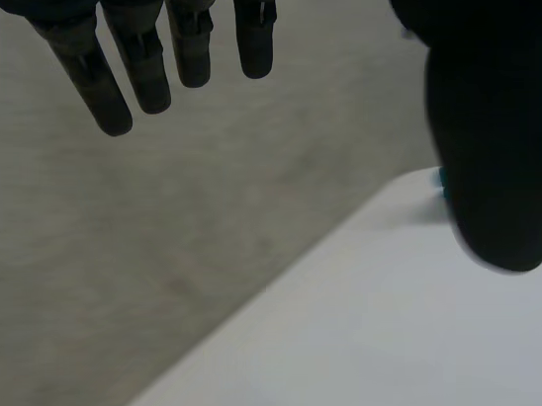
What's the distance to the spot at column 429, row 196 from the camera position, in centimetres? 75.2 cm.
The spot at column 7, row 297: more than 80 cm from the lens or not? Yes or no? No.
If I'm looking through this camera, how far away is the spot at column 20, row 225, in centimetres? 53.0 cm.
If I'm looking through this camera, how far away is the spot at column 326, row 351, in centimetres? 45.6 cm.
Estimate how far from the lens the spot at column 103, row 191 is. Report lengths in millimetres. 596 mm.
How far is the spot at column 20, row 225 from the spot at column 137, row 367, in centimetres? 27.5 cm.
